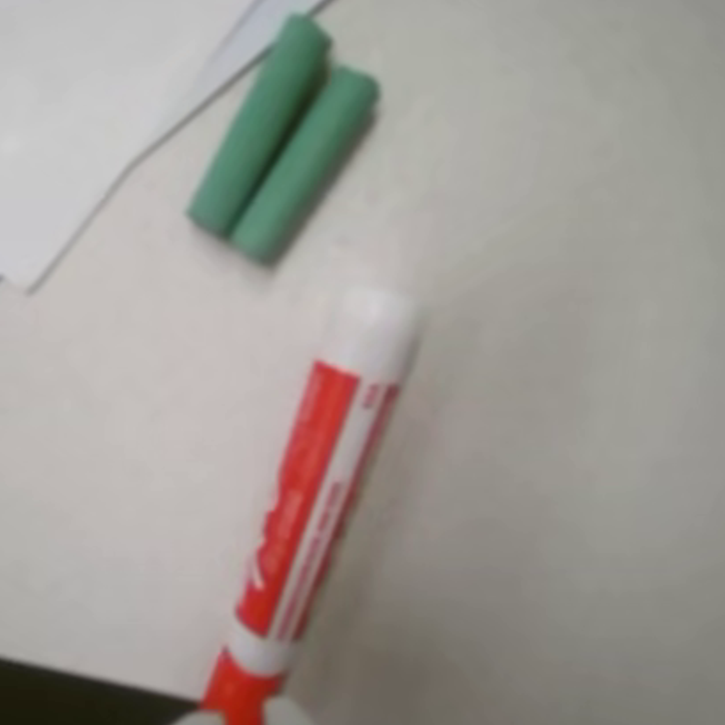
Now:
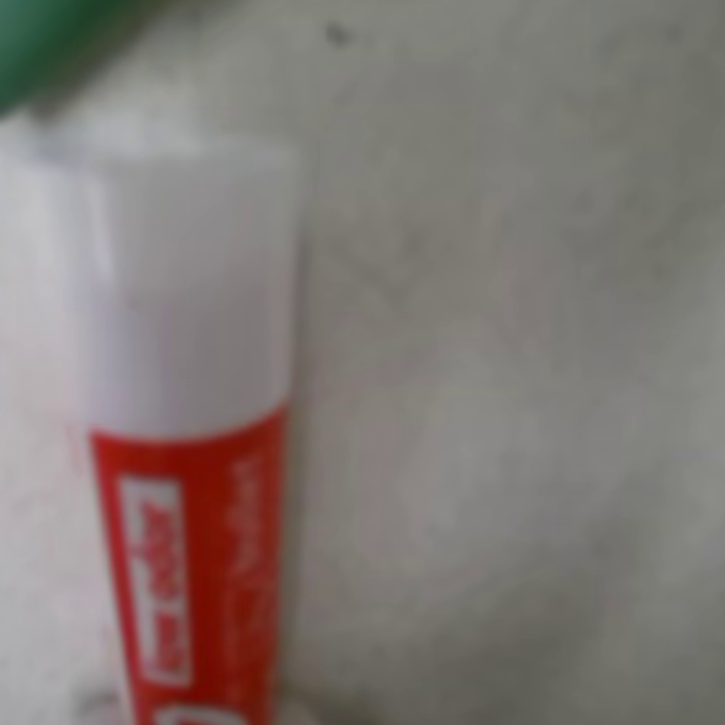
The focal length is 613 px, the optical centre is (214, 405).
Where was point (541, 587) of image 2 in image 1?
[428, 508]
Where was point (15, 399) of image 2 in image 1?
[197, 361]
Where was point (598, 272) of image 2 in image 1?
[446, 342]
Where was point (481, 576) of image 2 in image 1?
[397, 495]
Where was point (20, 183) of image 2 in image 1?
[226, 274]
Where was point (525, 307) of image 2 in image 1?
[416, 353]
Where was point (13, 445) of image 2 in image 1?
[190, 382]
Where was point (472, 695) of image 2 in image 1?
[392, 580]
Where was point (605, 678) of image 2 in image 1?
[468, 582]
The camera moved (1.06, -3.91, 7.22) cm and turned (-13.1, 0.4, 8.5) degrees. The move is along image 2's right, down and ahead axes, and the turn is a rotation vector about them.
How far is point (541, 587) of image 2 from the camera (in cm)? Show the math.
In image 1: (428, 508)
Lens distortion: small
Corrected for the turn = (428, 508) rotated by (13.1, -0.4, -8.5) degrees = (424, 335)
Shift in y = 335 - 587 = -252 px
Pixels from centre = 335 - 405 = -70 px
Depth = (focal length * move down - pixels from centre * move ahead) / shift = (613 * (-3.91) - (-70) * 7.22) / (-252) = (-2396.83 - (-505.4)) / (-252) = -1891.43 / (-252) = 7.5 cm
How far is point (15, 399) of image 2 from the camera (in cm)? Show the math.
In image 1: (197, 361)
Lens distortion: small
Corrected for the turn = (197, 361) rotated by (13.1, -0.4, -8.5) degrees = (175, 219)
Shift in y = 219 - 399 = -180 px
Pixels from centre = 219 - 405 = -186 px
Depth = (focal length * move down - pixels from centre * move ahead) / shift = (613 * (-3.91) - (-186) * 7.22) / (-180) = (-2396.83 - (-1342.92)) / (-180) = -1053.91 / (-180) = 5.9 cm
